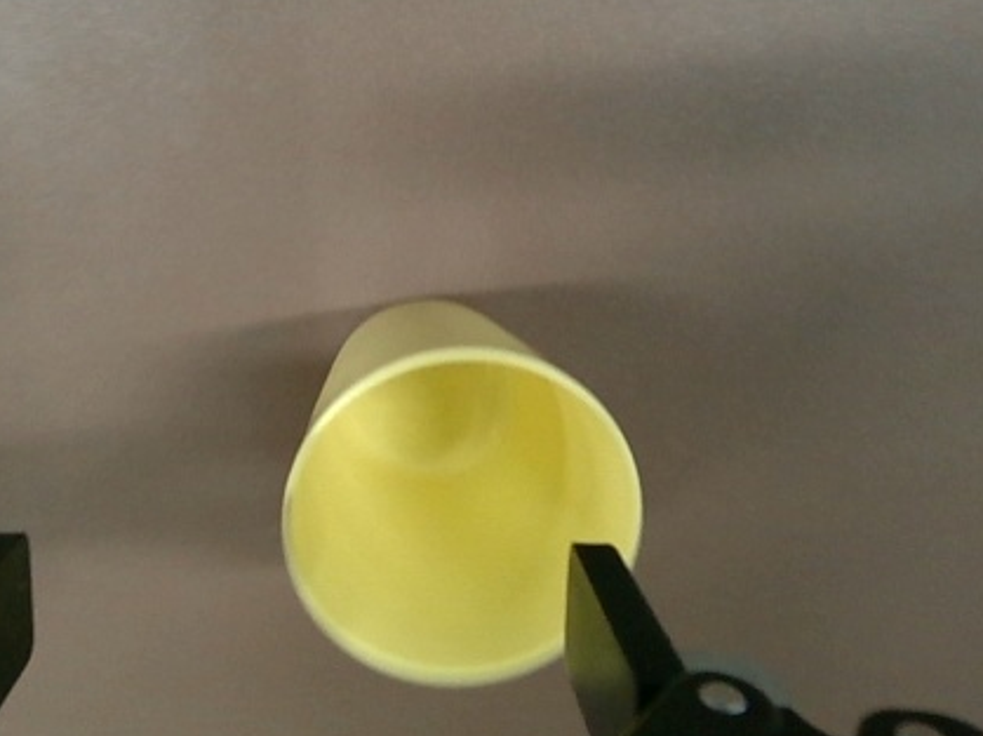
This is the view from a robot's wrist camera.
Prompt: The yellow cup — how far ahead of the fingertips along the approach axis? Answer in a sentence.
Response: Counting only the direction the gripper points, the yellow cup is ahead of the jaw tips by 10.8 centimetres.

Prompt: State the lateral offset of the yellow cup with respect to the gripper tips. Answer in a sentence.
Response: The side-to-side move that centers the gripper on the yellow cup is 4.0 centimetres right.

